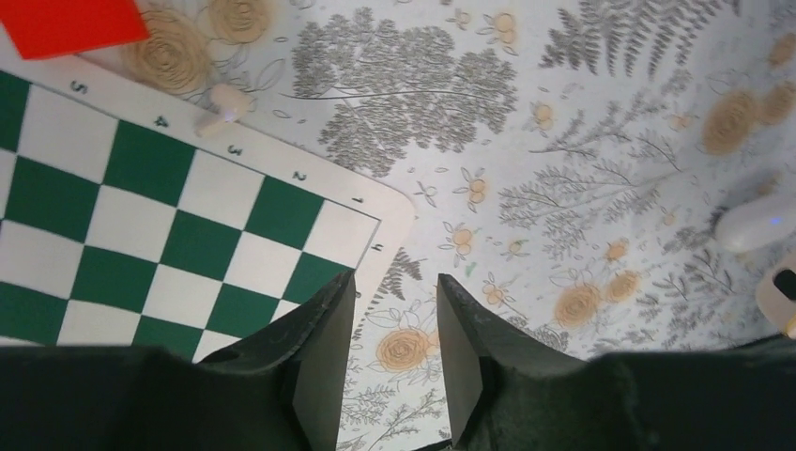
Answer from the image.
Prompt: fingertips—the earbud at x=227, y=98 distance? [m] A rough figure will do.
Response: 0.13 m

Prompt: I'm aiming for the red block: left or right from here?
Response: left

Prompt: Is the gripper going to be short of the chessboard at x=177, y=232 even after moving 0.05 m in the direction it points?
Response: yes

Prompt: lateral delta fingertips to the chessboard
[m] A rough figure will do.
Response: left: 0.13 m

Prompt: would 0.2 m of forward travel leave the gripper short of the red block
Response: no

